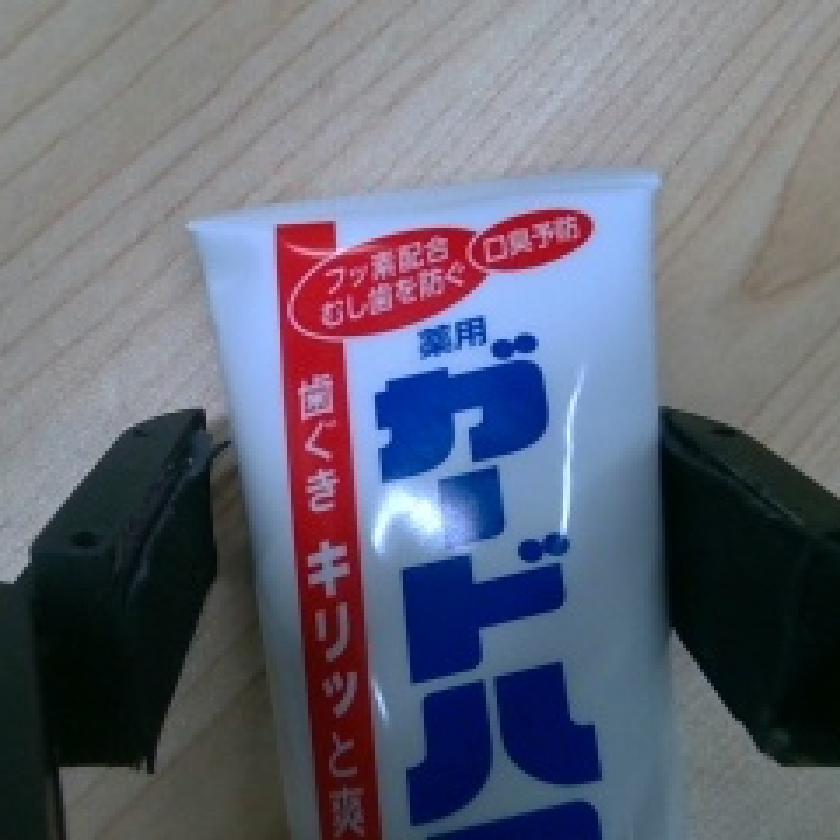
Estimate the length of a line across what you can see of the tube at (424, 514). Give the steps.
True size ≈ 4.5 cm
Opposite edges: (251, 521), (660, 505)
Apparent size = √((660 − 251)² + (521 − 505)²) = 409 px
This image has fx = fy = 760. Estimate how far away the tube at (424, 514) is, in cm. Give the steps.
Distance = focal length × true size / apparent size = 760 × 4.5 / 409 = 8.4 cm
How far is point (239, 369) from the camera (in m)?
0.093
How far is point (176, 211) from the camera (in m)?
0.110
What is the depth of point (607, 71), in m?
0.110
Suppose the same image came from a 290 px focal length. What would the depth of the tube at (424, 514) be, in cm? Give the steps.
Distance = focal length × true size / apparent size = 290 × 4.5 / 409 = 3.2 cm
